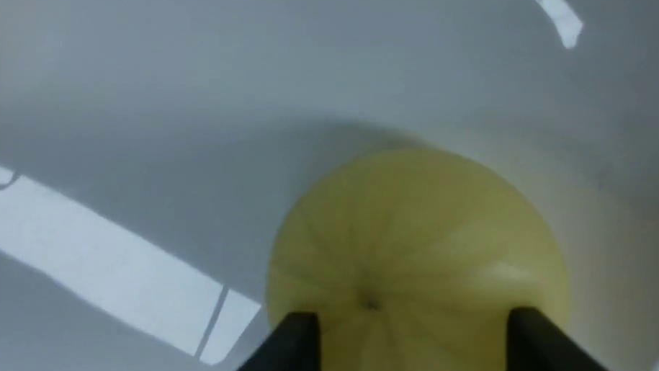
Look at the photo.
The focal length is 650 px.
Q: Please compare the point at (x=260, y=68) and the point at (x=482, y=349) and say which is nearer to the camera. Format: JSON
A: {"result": "point at (x=482, y=349)"}
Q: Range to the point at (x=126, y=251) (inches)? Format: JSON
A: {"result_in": 6.4}
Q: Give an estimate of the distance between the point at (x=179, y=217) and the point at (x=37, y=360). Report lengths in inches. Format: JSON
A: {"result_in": 2.4}
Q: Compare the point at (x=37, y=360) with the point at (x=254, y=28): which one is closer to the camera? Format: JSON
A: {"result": "point at (x=254, y=28)"}
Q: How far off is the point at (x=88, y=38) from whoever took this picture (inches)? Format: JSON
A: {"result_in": 5.9}
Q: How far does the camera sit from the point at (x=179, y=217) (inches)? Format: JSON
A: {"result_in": 6.2}
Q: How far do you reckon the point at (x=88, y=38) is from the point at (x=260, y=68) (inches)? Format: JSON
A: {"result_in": 1.6}
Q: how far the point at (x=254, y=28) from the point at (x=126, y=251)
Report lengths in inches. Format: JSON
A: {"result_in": 2.5}
